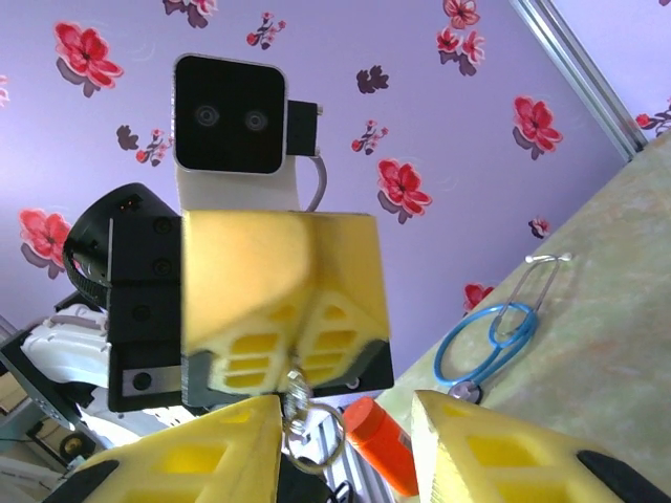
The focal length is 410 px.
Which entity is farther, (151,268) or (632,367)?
(632,367)

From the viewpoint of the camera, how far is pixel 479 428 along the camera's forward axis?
7.2 cm

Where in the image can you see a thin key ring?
(315, 435)

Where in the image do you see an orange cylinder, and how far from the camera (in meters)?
(383, 445), 0.435 meters

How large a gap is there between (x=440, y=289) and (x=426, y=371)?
0.174 metres

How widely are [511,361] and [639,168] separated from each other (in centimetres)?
40.8

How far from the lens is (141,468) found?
0.062 meters

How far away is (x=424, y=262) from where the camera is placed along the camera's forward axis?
2.428 ft

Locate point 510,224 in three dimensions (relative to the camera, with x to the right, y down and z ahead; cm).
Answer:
(31.9, -5.1, 75.6)

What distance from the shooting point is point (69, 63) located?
0.637m

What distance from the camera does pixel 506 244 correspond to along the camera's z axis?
2.486 feet

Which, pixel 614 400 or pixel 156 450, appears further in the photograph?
pixel 614 400

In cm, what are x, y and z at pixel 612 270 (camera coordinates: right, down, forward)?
(34.3, 2.3, 50.6)

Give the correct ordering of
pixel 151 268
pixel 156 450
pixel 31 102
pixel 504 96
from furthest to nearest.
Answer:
1. pixel 504 96
2. pixel 31 102
3. pixel 151 268
4. pixel 156 450

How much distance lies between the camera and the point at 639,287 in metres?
0.453

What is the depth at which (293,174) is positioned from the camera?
0.169 meters

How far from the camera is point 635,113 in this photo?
2.370ft

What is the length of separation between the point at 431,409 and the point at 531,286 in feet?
1.937
